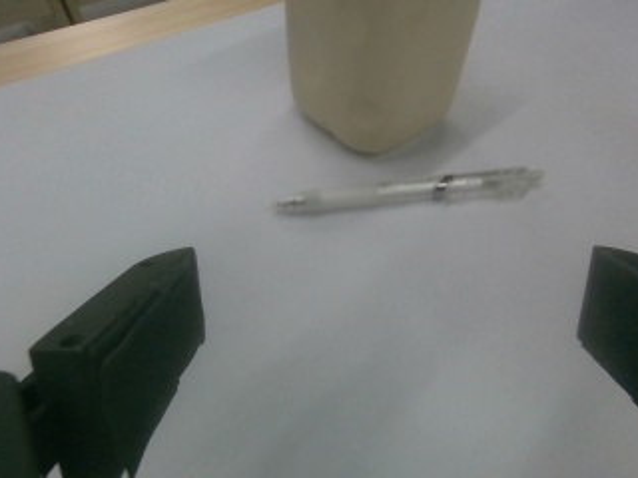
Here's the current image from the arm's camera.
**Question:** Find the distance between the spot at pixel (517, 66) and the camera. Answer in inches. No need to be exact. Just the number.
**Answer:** 12

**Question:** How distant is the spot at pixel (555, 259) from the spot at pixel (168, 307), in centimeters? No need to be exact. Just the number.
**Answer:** 19

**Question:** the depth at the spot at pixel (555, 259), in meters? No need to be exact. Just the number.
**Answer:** 0.21

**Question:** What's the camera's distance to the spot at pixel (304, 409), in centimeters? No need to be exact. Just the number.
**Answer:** 16

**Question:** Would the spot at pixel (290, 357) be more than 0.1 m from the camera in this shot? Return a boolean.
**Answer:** true

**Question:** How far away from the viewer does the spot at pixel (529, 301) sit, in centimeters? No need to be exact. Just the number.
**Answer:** 19

